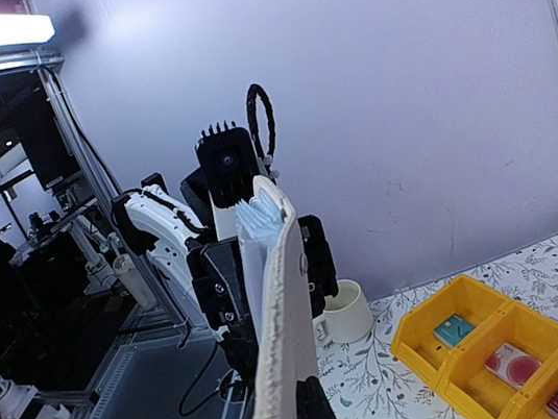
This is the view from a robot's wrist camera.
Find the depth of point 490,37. Around 53.0 centimetres.
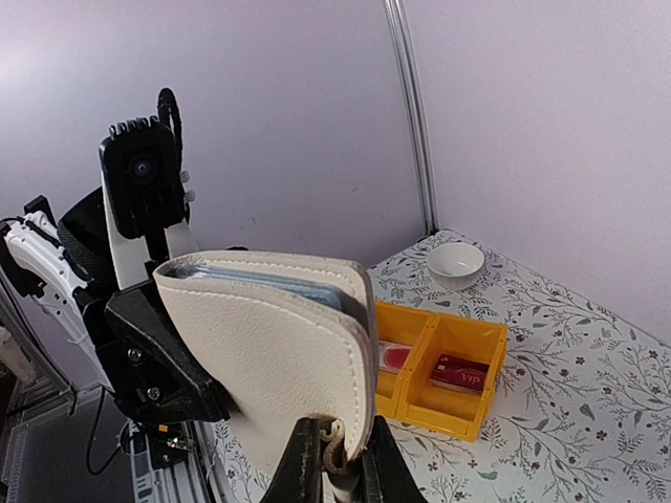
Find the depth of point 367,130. Around 78.2 centimetres.
